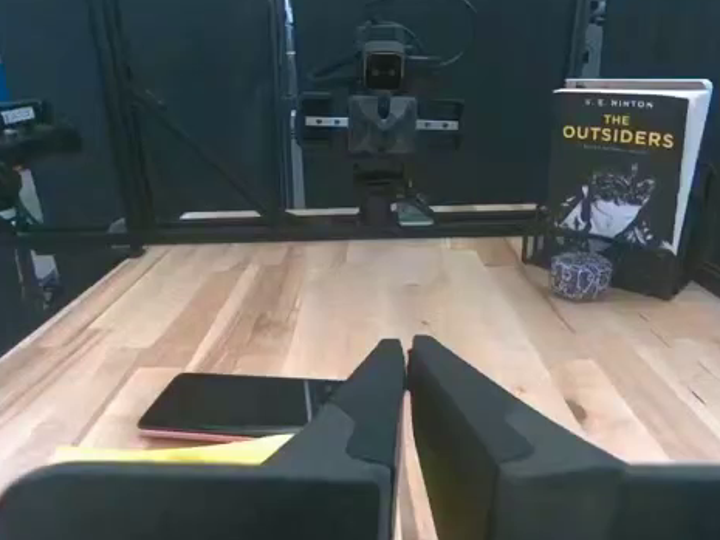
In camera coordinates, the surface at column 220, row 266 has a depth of 67.8 centimetres.
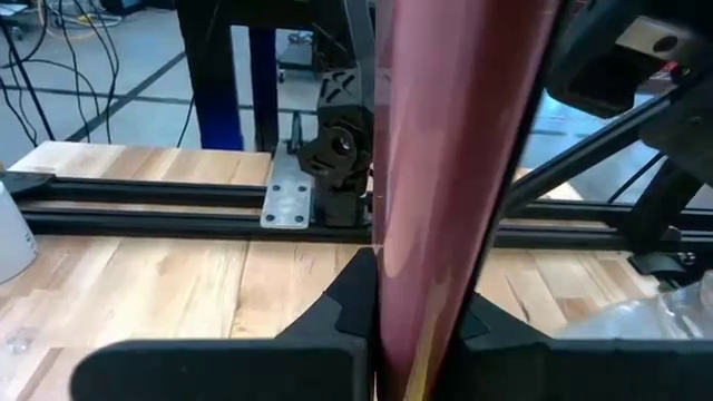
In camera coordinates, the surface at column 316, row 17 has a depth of 31.5 centimetres.
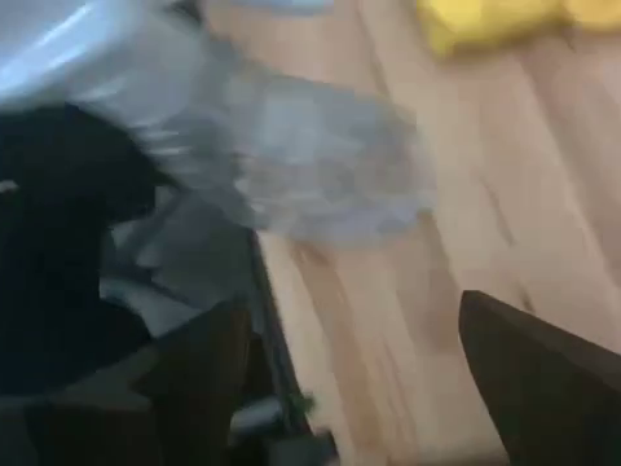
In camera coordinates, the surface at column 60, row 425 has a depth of 3.9 centimetres.
